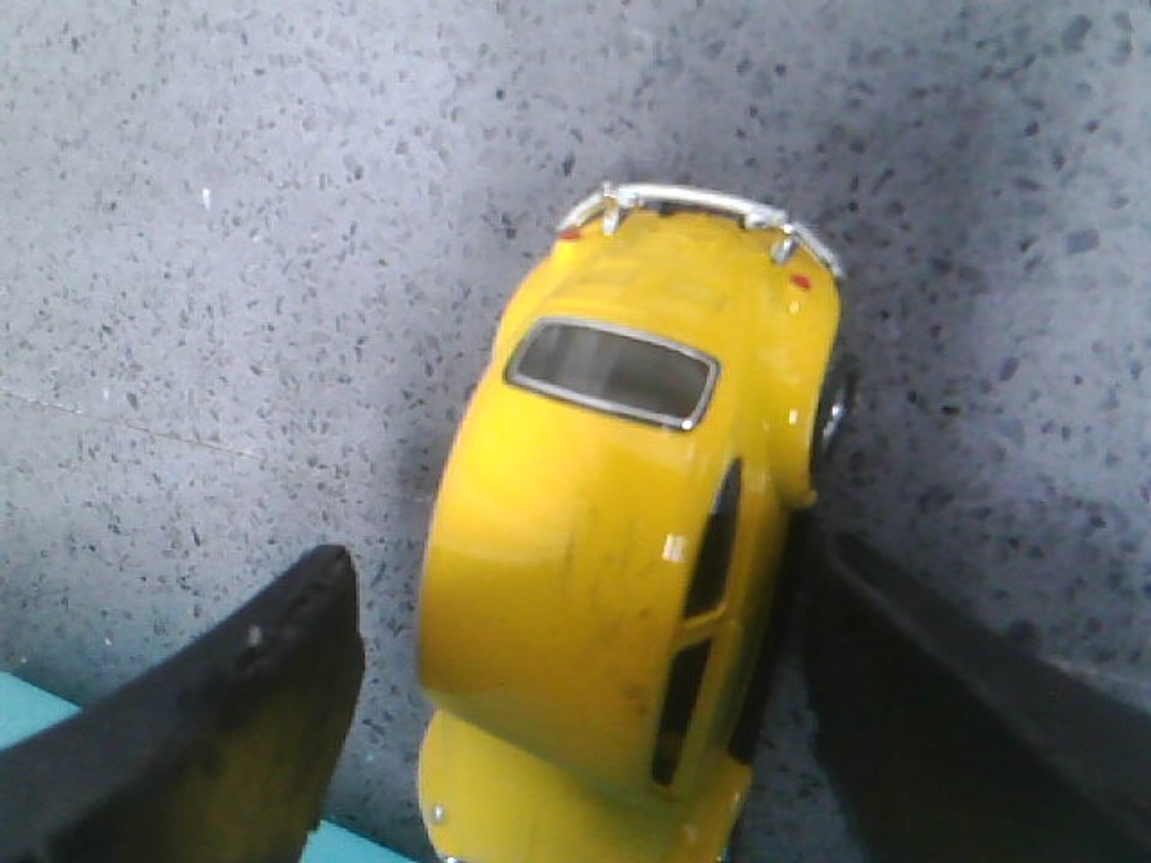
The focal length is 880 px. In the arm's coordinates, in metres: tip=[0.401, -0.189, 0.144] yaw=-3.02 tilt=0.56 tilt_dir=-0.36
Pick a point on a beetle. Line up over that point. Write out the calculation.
Beetle: pixel (614, 540)
Going straight down, the gripper lands at: (573, 647)
Gap right in the picture ≈ 0.009 m
Gap up in the picture ≈ 0.019 m
Picture right, in the arm's axes = (cos(yaw), sin(yaw)) = (cos(-3.02), sin(-3.02)) = (-0.993, -0.121)
Picture up, in the arm's axes = (-sin(yaw), cos(yaw)) = (0.121, -0.993)
Move = gap right * picture right + gap up * picture up = 0.009 * (-0.993, -0.121) + 0.019 * (0.121, -0.993) = (-0.007, -0.020) m
Goal = tip + move = (0.401, -0.189) + (-0.007, -0.020) = (0.394, -0.209) m
Distance to move = sqrt((-0.007)^2 + (-0.020)^2) = 0.021 m
Lined up already (within 0.02 m)? 0.021 >= 0.02, so no
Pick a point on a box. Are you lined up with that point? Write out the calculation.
Box: pixel (29, 705)
Going straight down, the gripper lands at: (573, 647)
Gap right in the picture ≈ -0.146 m
Gap up in the picture ≈ -0.050 m
Picture right, in the arm's axes = (cos(yaw), sin(yaw)) = (cos(-3.02), sin(-3.02)) = (-0.993, -0.121)
Picture up, in the arm's axes = (-sin(yaw), cos(yaw)) = (0.121, -0.993)
Move = gap right * picture right + gap up * picture up = -0.146 * (-0.993, -0.121) + (-0.050) * (0.121, -0.993) = (0.139, 0.067) m
Goal = tip + move = (0.401, -0.189) + (0.139, 0.067) = (0.540, -0.122) m
Distance to move = sqrt(0.139^2 + 0.067^2) = 0.154 m
Lined up (within 0.02 m)? 0.154 >= 0.02, so no
